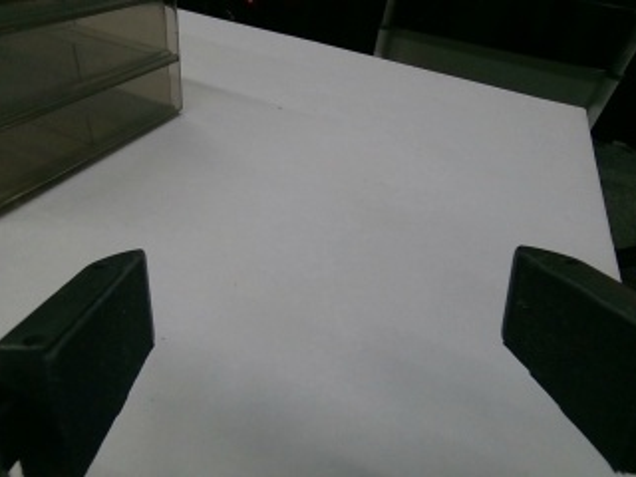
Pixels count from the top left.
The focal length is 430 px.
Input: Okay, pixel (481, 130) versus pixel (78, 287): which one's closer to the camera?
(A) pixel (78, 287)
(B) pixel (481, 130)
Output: (A)
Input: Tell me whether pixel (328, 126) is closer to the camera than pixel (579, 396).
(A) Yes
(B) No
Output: (B)
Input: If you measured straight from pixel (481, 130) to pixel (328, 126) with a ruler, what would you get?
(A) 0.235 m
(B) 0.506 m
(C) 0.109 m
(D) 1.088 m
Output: (C)
